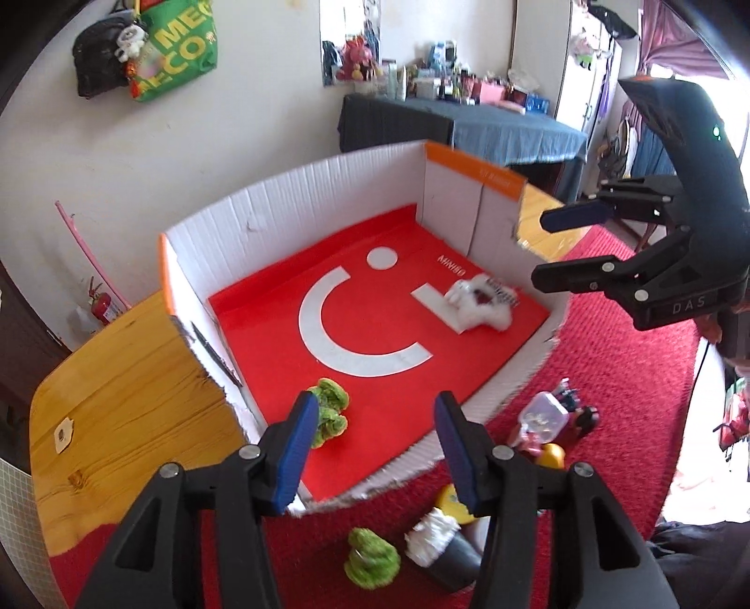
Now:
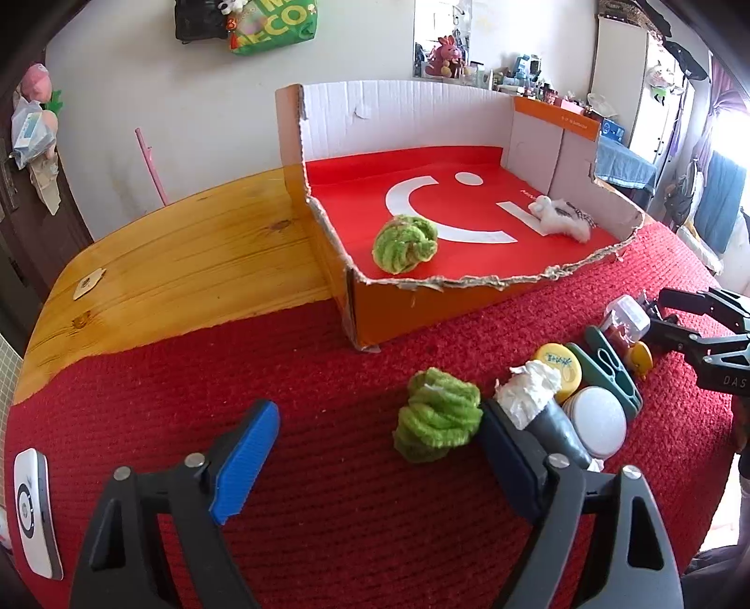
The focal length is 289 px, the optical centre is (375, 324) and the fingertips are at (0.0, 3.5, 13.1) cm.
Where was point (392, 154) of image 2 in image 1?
[298, 255]
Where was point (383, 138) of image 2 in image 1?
[285, 243]
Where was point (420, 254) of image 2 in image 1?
[333, 430]
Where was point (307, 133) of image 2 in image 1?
[205, 266]
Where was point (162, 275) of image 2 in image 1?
[128, 435]
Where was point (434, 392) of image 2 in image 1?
[361, 559]
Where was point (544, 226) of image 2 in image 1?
[461, 319]
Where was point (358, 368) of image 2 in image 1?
[311, 526]
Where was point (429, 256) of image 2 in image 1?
[342, 429]
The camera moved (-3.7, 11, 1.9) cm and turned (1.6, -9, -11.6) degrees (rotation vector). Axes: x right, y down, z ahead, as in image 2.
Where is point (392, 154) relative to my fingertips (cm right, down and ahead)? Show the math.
Match in image 1: (298, 255)
Lens distortion: too large to triangulate
Depth: about 26.9 cm
Right of the camera: about 1.7 cm
Down from the camera: about -18.1 cm
From the fingertips = (right, down, depth) - fingertips = (1.7, -18.1, 26.9) - (0.0, 3.5, 13.1) = (1.7, -21.6, 13.8) cm
Would closing now pinch that exact spot? no
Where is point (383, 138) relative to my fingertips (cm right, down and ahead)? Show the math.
Match in image 1: (285, 243)
Lens distortion: too large to triangulate
Depth: about 25.6 cm
Right of the camera: about 0.8 cm
Down from the camera: about -19.5 cm
From the fingertips = (right, down, depth) - fingertips = (0.8, -19.5, 25.6) - (0.0, 3.5, 13.1) = (0.8, -23.0, 12.5) cm
Would closing now pinch that exact spot? no
